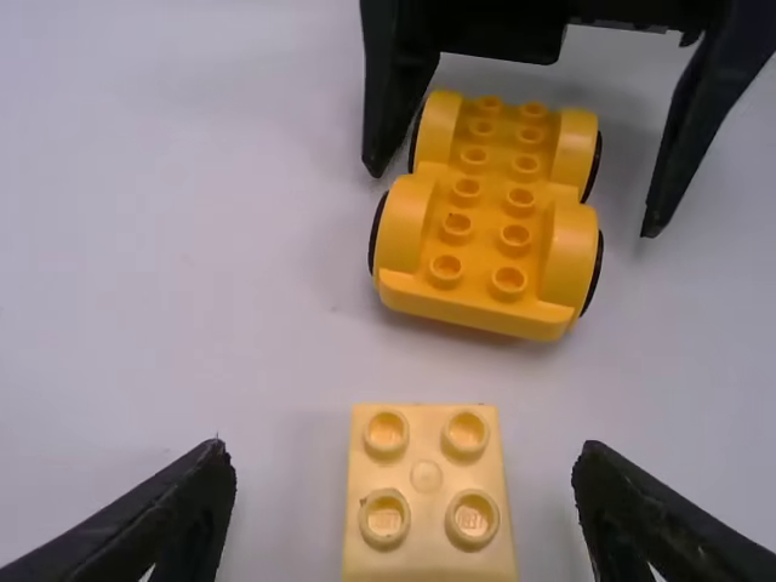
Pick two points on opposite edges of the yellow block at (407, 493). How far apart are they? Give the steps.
Physical size: about 3.0 cm
Edge pixels: (347, 493), (506, 493)
Size in pixels = 506 - 347 = 159 px
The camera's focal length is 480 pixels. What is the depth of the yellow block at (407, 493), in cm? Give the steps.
Depth = focal length * physical size / size in pixels = 480 * 3.0 / 159 = 9.1 cm
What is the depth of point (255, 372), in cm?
12.9
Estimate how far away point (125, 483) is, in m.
0.111
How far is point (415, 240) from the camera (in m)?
0.122
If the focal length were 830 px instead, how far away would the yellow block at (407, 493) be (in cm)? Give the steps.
Depth = focal length * physical size / size in pixels = 830 * 3.0 / 159 = 15.7 cm
